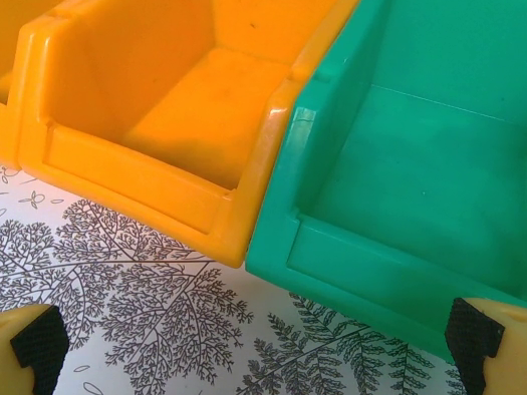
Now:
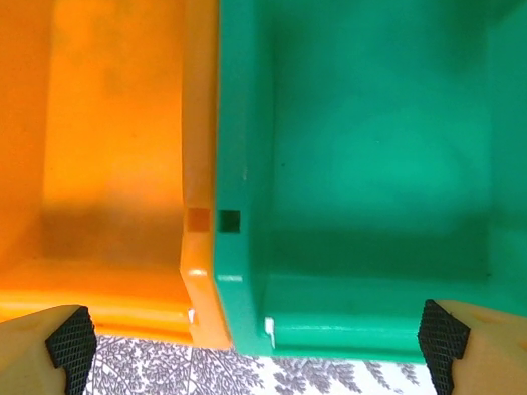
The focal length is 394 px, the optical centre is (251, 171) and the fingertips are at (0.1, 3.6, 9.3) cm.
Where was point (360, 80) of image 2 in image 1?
[417, 152]
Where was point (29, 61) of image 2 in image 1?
[182, 56]
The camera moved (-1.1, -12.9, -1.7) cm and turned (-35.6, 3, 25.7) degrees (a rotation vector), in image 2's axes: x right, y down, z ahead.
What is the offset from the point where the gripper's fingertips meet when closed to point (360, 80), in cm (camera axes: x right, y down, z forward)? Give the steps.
In image 1: (417, 152)
Lens distortion: small
Corrected for the turn = (417, 152) rotated by (35.6, -3, -25.7) degrees = (346, -229)
Shift in y = -229 - 80 = -309 px
Pixels from centre = -229 - 171 = -400 px
Depth = (focal length * move down - pixels from centre * move ahead) / shift = (394 * (-12.9) - (-400) * (-1.7)) / (-309) = (-5082.6 - 680) / (-309) = -5762.6 / (-309) = 18.6 cm
Right of the camera = (x - centre x) * depth / focal length = (360 - 251) * 18.6 / 394 = 5.1 cm
Down from the camera = (y - centre y) * depth / focal length = (80 - 171) * 18.6 / 394 = -4.3 cm
From the fingertips = (right, down, depth) - fingertips = (5.1, -4.3, 18.6) - (0.1, 3.6, 9.3) = (5.0, -7.9, 9.3) cm
Would closing now pinch that exact spot? no
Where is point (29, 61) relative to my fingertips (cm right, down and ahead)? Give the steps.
In image 1: (182, 56)
Lens distortion: small
Corrected for the turn = (182, 56) rotated by (35.6, -3, -25.7) degrees = (-18, -238)
Shift in y = -238 - 61 = -299 px
Pixels from centre = -238 - 171 = -409 px
Depth = (focal length * move down - pixels from centre * move ahead) / shift = (394 * (-12.9) - (-409) * (-1.7)) / (-299) = (-5082.6 - 695.3) / (-299) = -5777.9 / (-299) = 19.3 cm
Right of the camera = (x - centre x) * depth / focal length = (29 - 251) * 19.3 / 394 = -10.9 cm
Down from the camera = (y - centre y) * depth / focal length = (61 - 171) * 19.3 / 394 = -5.4 cm
From the fingertips = (right, down, depth) - fingertips = (-10.9, -5.4, 19.3) - (0.1, 3.6, 9.3) = (-11.0, -9.0, 10.0) cm
Would closing now pinch that exact spot? no
